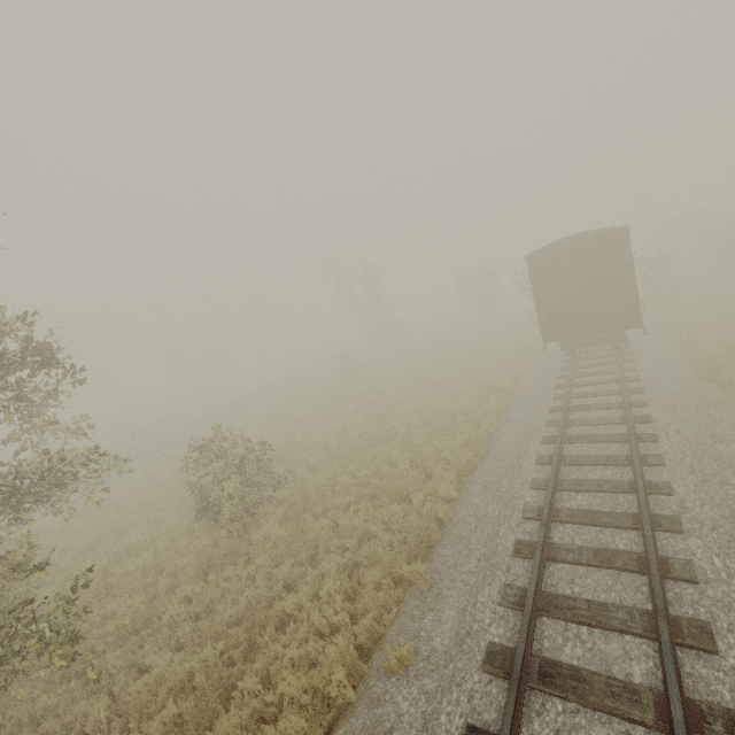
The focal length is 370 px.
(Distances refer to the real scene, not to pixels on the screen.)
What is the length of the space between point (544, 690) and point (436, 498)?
15.9 feet

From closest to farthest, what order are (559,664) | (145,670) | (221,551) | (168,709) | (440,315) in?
1. (559,664)
2. (168,709)
3. (145,670)
4. (221,551)
5. (440,315)

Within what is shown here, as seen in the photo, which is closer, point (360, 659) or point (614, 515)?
point (360, 659)

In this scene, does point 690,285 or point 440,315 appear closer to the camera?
point 690,285

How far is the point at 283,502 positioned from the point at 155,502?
21.9 ft

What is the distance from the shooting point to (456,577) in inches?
260

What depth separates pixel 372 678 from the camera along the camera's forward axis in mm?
5391

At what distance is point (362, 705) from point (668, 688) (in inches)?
145

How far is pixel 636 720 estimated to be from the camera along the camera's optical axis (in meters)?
3.86

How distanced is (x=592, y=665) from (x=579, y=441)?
18.9ft

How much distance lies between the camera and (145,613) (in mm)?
8211

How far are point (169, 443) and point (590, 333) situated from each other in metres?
24.3

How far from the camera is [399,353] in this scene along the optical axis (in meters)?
31.3

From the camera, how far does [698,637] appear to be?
4422 mm

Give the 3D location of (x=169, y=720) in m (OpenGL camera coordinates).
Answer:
(-3.04, -5.42, -5.64)

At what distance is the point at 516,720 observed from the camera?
4.14 meters

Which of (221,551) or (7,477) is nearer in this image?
(7,477)

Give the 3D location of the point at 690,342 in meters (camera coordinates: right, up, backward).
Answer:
(13.06, 1.00, -14.84)

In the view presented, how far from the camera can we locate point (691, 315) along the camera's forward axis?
1702 cm

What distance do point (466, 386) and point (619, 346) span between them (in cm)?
647

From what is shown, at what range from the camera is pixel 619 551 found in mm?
5891

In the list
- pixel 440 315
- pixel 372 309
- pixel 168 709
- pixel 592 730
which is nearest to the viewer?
pixel 592 730
